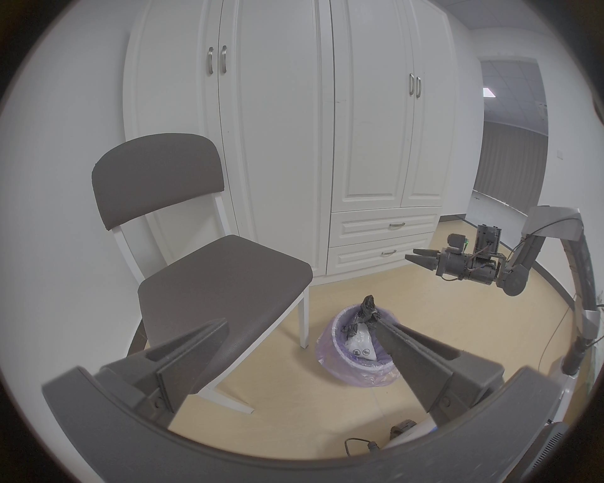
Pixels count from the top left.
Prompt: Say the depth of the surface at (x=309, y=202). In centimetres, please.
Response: 65.7 centimetres

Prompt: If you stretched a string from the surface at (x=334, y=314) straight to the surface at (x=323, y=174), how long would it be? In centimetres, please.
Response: 64.7 centimetres

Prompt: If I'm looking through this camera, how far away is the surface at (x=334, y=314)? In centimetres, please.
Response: 75.9 centimetres

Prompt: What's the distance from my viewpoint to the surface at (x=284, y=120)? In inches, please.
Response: 18.9 inches

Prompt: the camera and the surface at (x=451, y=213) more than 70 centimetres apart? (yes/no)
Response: yes

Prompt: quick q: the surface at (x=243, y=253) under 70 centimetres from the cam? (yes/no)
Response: yes

